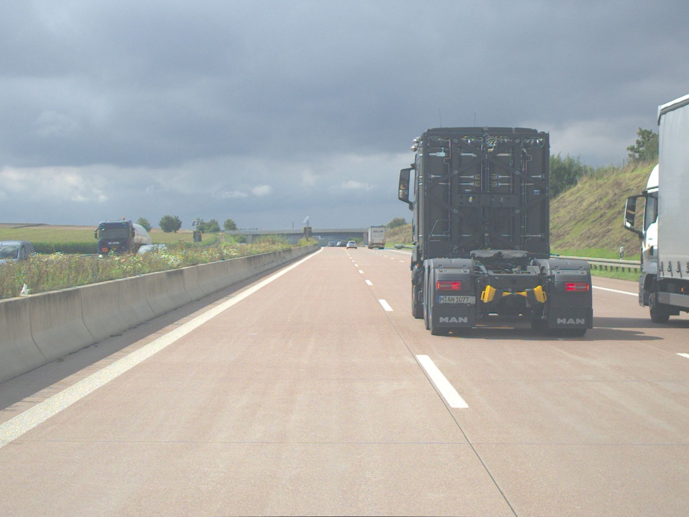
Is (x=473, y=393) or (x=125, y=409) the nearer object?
(x=125, y=409)

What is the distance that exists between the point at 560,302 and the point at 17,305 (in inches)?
334

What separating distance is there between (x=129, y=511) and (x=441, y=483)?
206 cm

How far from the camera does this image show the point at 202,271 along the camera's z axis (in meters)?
36.3

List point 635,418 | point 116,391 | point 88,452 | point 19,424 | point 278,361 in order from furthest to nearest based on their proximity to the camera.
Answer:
1. point 278,361
2. point 116,391
3. point 635,418
4. point 19,424
5. point 88,452

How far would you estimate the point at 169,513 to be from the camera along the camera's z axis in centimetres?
828

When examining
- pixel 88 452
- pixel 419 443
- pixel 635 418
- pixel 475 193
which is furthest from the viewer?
pixel 475 193

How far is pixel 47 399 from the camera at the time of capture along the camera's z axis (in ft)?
45.7

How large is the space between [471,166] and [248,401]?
12.9m

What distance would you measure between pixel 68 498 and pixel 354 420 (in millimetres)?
4216

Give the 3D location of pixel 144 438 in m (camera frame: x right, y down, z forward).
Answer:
(-1.52, 1.36, 11.21)

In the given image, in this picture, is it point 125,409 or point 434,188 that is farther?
point 434,188

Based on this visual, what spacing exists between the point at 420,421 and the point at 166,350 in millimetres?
8006

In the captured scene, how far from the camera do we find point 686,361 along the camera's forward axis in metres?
18.7

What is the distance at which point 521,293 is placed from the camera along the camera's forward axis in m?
21.8

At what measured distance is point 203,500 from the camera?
28.4 ft

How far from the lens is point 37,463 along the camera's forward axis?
9.97m

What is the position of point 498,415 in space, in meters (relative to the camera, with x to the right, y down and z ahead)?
(1.36, 1.37, 12.95)

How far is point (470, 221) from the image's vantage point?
2581 cm

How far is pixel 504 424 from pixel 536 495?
343cm

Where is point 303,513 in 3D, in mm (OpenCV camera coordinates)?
(-229, 1427, 8323)

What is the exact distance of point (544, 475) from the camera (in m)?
9.64

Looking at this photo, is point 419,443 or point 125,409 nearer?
point 419,443
